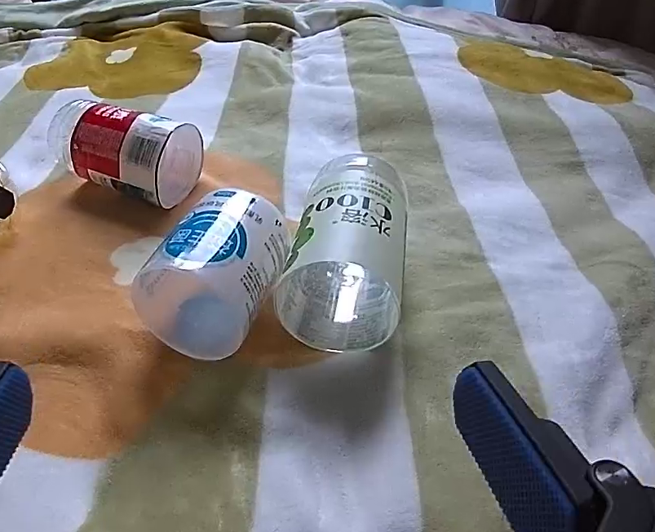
Tell me the distance from the viewpoint to point (90,390). Use inches. Digits only. -> 9.1
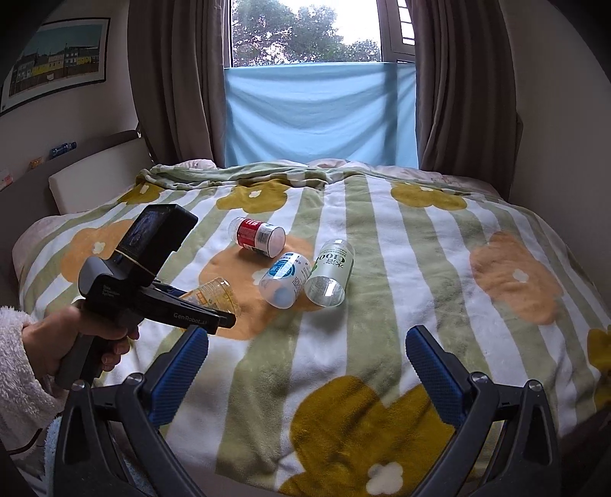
Tell me the distance from the viewpoint to point (305,96). Use inches. Digits only. -> 40.4
